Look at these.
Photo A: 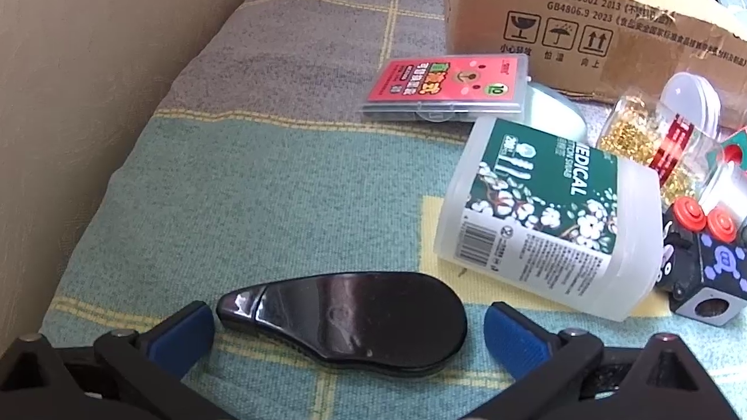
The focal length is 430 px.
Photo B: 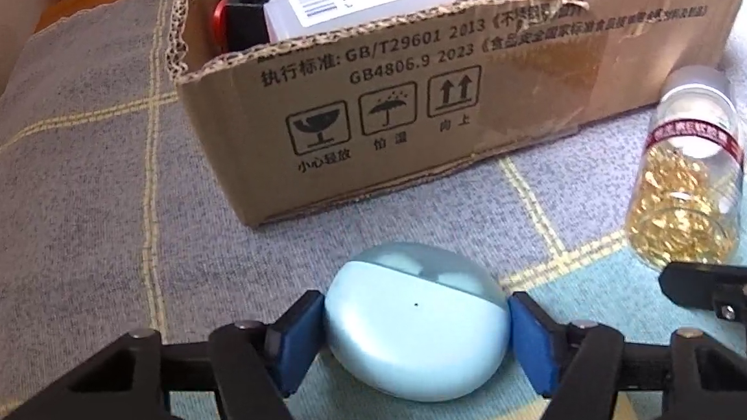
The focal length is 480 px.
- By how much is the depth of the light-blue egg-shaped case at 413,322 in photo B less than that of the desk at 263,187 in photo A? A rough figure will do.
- 0.06 meters.
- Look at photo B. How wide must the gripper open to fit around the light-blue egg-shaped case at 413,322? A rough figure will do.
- 0.05 meters.
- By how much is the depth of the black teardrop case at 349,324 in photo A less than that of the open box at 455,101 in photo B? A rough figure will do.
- 0.04 meters.
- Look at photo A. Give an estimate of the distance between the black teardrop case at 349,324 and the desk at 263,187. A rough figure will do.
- 0.09 meters.
